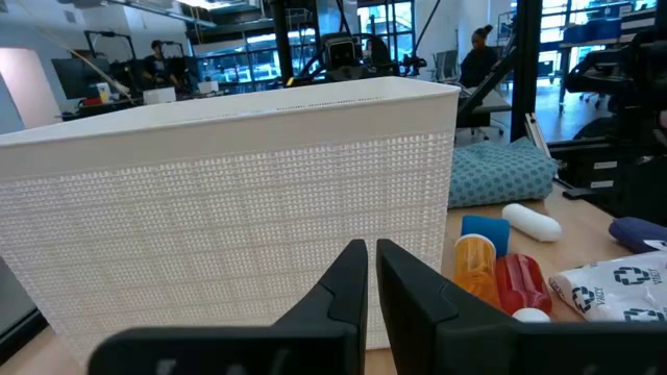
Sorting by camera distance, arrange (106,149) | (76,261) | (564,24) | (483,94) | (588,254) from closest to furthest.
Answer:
(106,149)
(76,261)
(588,254)
(483,94)
(564,24)

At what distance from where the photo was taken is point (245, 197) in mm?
234

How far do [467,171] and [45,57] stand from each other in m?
5.50

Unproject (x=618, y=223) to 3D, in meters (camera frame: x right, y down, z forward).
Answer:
(0.345, 0.040, 0.408)

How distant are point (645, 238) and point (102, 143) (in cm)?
52.3

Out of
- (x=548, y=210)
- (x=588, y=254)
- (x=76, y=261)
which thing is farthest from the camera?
(x=548, y=210)

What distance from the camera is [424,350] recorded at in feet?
0.21

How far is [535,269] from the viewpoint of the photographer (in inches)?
13.59

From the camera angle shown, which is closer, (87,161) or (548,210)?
(87,161)

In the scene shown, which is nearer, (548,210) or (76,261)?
(76,261)

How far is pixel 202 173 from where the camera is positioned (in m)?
0.23

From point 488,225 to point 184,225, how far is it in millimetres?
335

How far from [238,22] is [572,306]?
556.6 cm

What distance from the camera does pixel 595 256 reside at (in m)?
0.39

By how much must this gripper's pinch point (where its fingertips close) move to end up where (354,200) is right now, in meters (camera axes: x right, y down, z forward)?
(0.003, -0.012, 0.128)

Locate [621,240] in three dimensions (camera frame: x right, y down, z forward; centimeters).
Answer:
(34.1, 5.9, 39.8)

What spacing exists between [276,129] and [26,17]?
5.67 metres

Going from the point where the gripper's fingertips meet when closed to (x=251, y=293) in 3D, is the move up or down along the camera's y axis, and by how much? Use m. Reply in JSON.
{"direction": "down", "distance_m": 0.063}

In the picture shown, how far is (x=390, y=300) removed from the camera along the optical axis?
88mm

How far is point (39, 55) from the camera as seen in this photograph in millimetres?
4113

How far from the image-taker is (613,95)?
0.74 meters

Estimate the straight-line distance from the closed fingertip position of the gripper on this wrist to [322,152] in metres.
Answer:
0.12

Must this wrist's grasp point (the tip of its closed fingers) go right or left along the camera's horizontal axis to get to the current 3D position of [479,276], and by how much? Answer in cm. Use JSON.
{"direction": "right", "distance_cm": 13.5}

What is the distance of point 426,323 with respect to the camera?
6.1 cm

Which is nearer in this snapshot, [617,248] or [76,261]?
[76,261]

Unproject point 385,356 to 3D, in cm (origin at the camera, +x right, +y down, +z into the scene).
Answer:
(4.3, 14.6, 29.6)

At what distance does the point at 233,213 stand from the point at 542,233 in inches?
15.32
